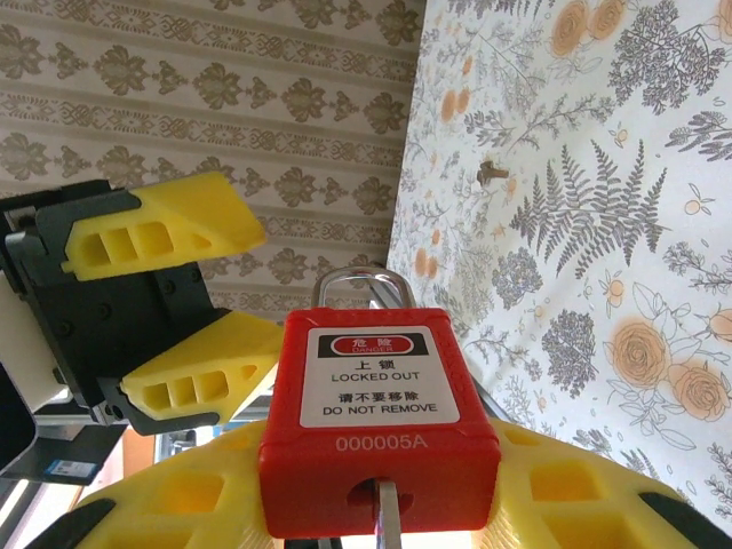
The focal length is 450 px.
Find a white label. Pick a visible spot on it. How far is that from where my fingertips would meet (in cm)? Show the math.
Where the fingertips would meet: at (375, 444), depth: about 9.3 cm
White label: at (370, 376), depth: about 8.4 cm
Forward = object depth - fingertip depth = 8.4 - 9.3 = -0.9 cm
Right of the fingertips: about -0.1 cm
Down from the fingertips: about -1.6 cm
Distance = sqrt(forward^2 + right^2 + down^2) = sqrt((-0.9)^2 + (-0.1)^2 + (-1.6)^2) = 1.8 cm
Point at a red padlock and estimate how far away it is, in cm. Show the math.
Position in the image: (378, 403)
Edges: (271, 406), (476, 395)
Apparent size = sqrt((476 - 271)^2 + (406 - 395)^2) = 205 px
Real size: about 3.6 cm
Distance = focal length * real size / apparent size = 450 * 3.6 / 205 = 7.9 cm
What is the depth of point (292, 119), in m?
0.73
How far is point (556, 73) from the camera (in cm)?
35.8
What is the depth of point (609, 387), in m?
0.29
